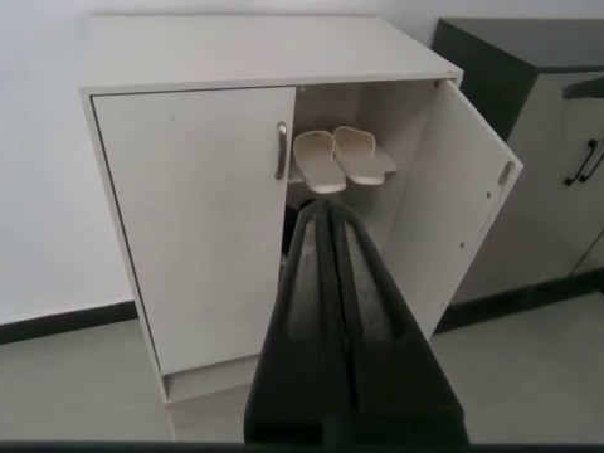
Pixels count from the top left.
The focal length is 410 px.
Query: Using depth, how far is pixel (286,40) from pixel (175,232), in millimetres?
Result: ~291 mm
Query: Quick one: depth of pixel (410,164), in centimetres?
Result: ~65.3 cm
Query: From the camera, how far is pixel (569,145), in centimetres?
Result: ~69.9 cm
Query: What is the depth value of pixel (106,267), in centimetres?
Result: ~85.4 cm
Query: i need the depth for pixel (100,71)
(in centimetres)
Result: ~41.0 cm
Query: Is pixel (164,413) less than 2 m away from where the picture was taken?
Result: Yes
